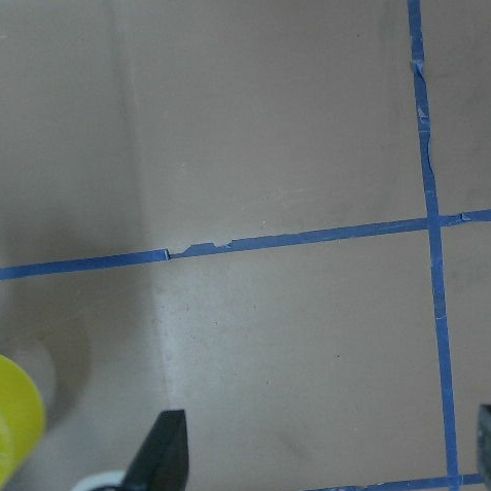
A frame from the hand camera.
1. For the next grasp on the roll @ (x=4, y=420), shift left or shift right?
To reach the roll @ (x=4, y=420), the hand has to go left.
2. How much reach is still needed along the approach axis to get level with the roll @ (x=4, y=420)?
Looking down the gripper's axis, the fingertips are behind the roll @ (x=4, y=420) by 16.9cm.
